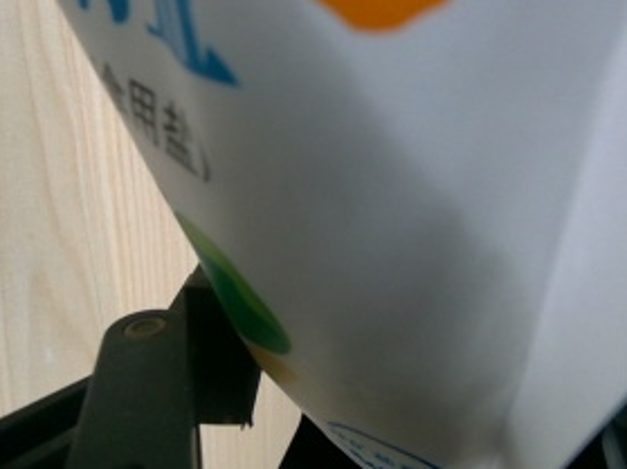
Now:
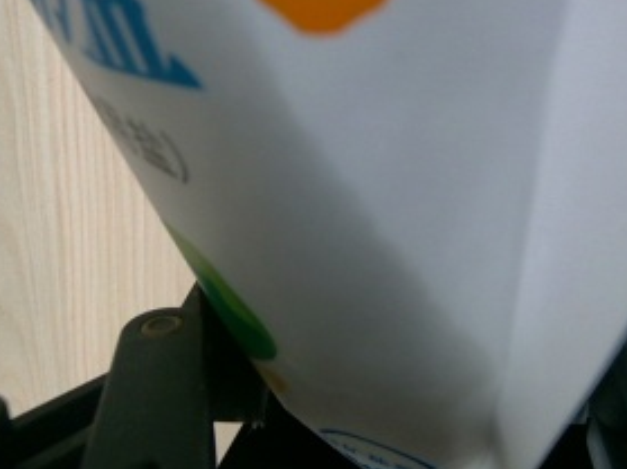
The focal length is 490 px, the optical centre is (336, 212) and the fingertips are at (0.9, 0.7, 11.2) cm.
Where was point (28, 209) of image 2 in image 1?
[90, 232]
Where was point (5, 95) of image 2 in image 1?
[65, 121]
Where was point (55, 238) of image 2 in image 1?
[116, 258]
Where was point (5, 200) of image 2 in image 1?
[70, 224]
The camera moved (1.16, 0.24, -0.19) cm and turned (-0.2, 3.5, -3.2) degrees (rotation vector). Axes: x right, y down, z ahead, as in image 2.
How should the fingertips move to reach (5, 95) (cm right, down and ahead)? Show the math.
In image 1: (65, 121)
Lens distortion: small
With the camera's turn undone = (65, 121) rotated by (0.2, -3.5, 3.2) degrees = (30, 99)
Parallax in x = 30 - 5 = 25 px
Pixels from centre = 30 - 336 = -306 px
Depth = (focal length · move right - pixels from centre · move ahead) / parallax = (490 · 1.16 - (-306) · (-0.19)) / 25 = (568.4 - 58.14) / 25 = 510.26 / 25 = 20.4 cm
Right of the camera = (x - centre x) · depth / focal length = (5 - 336) · 20.4 / 490 = -13.8 cm
Down from the camera = (y - centre y) · depth / focal length = (95 - 212) · 20.4 / 490 = -4.9 cm
From the fingertips = (right, down, depth) - fingertips = (-13.8, -4.9, 20.4) - (0.9, 0.7, 11.2) = (-14.7, -5.6, 9.2) cm
Would the fingertips close on that exact spot? no
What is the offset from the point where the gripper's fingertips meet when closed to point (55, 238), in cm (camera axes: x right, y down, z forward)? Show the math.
In image 1: (116, 258)
Lens distortion: small
With the camera's turn undone = (116, 258) rotated by (0.2, -3.5, 3.2) degrees = (77, 244)
Parallax in x = 77 - 55 = 22 px
Pixels from centre = 77 - 336 = -259 px
Depth = (focal length · move right - pixels from centre · move ahead) / parallax = (490 · 1.16 - (-259) · (-0.19)) / 22 = (568.4 - 49.21) / 22 = 519.19 / 22 = 23.6 cm
Right of the camera ≈ -13.7 cm
Down from the camera ≈ 1.3 cm
From the fingertips = (right, down, depth) - fingertips = (-13.7, 1.3, 23.6) - (0.9, 0.7, 11.2) = (-14.6, 0.6, 12.4) cm
Would the fingertips close on that exact spot? no
